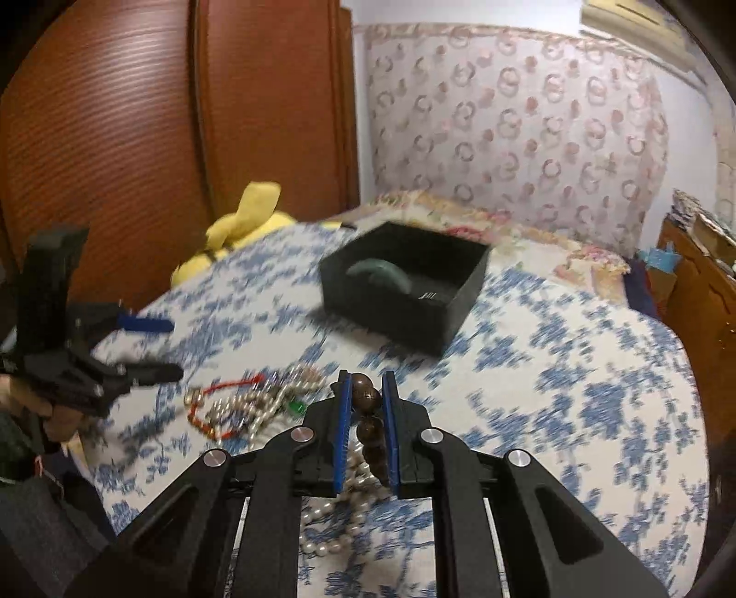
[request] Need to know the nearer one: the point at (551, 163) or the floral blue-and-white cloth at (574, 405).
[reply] the floral blue-and-white cloth at (574, 405)
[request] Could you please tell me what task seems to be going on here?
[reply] Picking up beaded jewellery
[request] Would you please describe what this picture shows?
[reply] A gripper holds a string of dark brown beads above a floral-covered surface with other beaded strands and an open black box, while a second gripper is visible on the left.
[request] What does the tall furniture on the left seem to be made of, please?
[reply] It seems to be made of reddish-brown wood.
